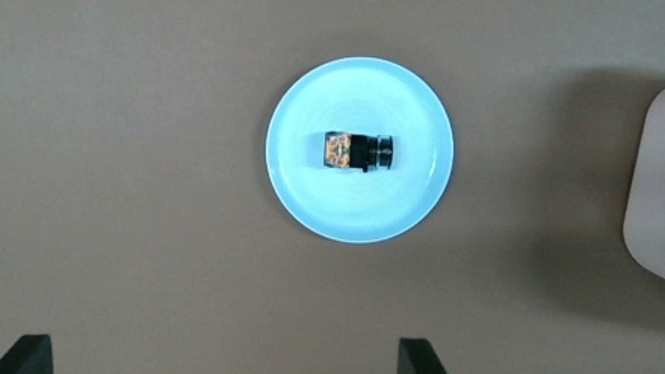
Q: Compute the depth of the blue plate at 358,96 in camera coordinates. (Unit: cm) Roughly is fine. Reply in plain English.
A: Its depth is about 60cm.
Q: 30cm: is the blue plate at 358,96 wider than that? Write 1 for yes and 0 for no.
A: 0
